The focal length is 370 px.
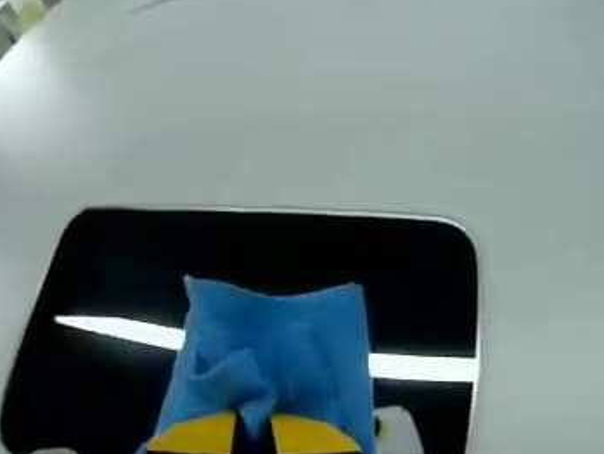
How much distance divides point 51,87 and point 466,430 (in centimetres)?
48.7

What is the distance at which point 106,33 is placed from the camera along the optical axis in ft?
1.244

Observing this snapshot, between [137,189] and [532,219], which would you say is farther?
[137,189]

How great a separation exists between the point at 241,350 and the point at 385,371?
55mm

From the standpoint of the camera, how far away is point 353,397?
4.24 inches

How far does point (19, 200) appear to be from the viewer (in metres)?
0.234

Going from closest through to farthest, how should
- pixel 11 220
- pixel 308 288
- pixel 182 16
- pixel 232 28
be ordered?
pixel 308 288 < pixel 11 220 < pixel 232 28 < pixel 182 16

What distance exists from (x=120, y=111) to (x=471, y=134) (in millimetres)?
254

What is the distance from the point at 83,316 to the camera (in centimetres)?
16.0

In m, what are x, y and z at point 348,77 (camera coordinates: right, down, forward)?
(0.033, -0.097, 0.223)

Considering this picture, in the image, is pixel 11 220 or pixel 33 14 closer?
pixel 11 220

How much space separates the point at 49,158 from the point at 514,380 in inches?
13.69

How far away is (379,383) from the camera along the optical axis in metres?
0.123

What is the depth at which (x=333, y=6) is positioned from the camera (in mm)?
283

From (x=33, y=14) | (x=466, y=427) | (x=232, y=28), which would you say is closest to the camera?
(x=466, y=427)

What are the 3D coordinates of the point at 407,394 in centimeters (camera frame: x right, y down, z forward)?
(4.0, 5.9, 11.9)

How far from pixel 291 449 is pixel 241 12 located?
354 mm

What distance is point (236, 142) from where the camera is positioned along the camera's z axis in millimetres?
209

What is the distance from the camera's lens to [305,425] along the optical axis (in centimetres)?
9.4

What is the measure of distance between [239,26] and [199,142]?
0.490 ft

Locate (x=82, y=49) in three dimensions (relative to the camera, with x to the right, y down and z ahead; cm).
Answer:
(-27.4, -24.3, 37.5)

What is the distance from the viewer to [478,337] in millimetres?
125

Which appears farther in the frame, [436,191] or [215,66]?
[215,66]
